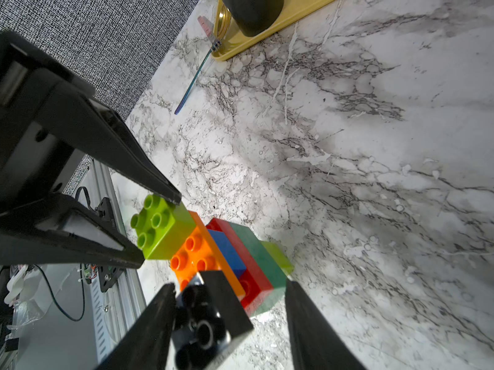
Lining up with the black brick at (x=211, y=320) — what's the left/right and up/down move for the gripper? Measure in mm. Left: 8 millimeters, then down: 1 millimeter.
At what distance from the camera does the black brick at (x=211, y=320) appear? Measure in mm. ~87 millimeters.
